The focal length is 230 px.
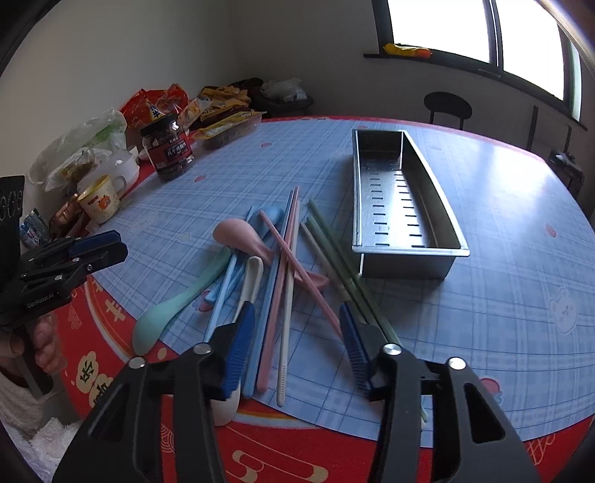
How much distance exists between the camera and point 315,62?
0.973 metres

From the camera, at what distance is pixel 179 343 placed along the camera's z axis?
0.572 ft

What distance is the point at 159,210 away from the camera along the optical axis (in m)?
0.354

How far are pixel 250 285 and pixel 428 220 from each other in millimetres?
203

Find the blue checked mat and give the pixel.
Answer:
(502, 230)

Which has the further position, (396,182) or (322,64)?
(322,64)

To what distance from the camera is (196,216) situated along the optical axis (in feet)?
1.021

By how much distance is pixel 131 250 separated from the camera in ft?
0.940

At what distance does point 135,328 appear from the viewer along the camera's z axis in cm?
17.8

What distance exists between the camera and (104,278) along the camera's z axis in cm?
25.4

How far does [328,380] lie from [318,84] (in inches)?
54.47

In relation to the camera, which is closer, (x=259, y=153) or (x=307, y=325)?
(x=307, y=325)

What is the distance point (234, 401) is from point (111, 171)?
58.3 centimetres

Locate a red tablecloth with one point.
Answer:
[298, 457]

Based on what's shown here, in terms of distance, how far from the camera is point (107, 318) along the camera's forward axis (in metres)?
0.203

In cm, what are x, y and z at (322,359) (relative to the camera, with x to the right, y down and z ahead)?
(1.9, 8.1, 15.1)

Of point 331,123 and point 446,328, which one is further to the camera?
point 331,123

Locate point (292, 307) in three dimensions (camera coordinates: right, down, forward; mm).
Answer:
(-3, 50, 187)

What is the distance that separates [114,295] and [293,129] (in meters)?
0.517
